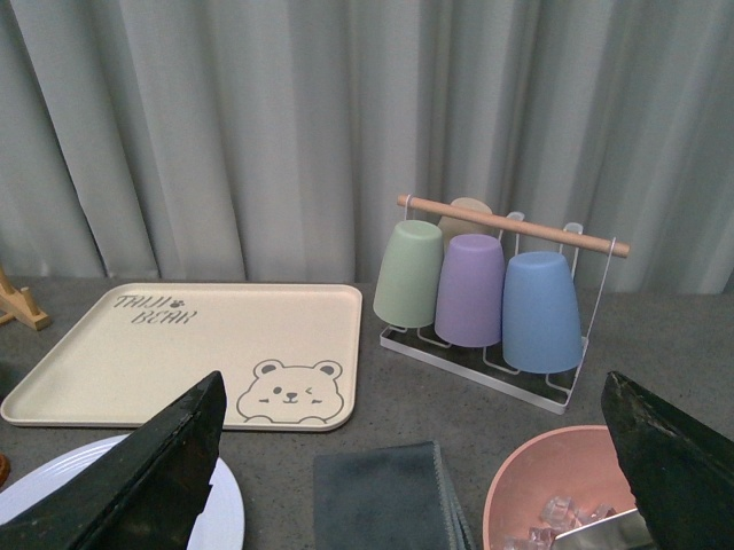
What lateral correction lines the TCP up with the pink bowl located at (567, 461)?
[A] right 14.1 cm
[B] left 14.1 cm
[A]
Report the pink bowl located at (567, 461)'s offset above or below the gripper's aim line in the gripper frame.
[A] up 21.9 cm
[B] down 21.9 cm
[B]
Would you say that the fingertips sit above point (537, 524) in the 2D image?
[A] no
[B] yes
[B]
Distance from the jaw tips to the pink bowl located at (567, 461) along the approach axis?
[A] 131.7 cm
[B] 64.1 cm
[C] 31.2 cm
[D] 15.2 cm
[D]
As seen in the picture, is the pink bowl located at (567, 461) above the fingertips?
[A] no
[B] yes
[A]
